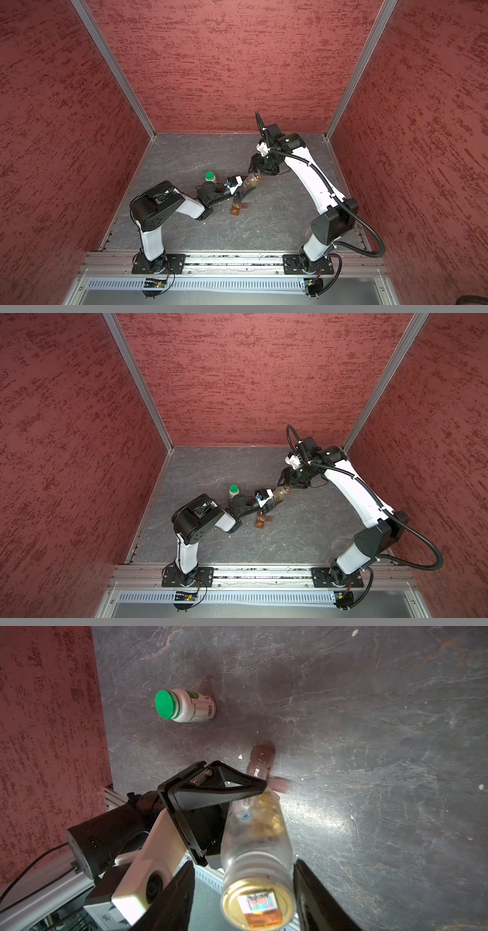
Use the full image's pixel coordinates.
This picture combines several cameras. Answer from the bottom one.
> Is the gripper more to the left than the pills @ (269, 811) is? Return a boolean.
true
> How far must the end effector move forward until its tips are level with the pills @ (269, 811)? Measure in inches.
Around 1.8 inches to go.
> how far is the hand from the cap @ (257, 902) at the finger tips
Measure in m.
My estimate: 0.016 metres.
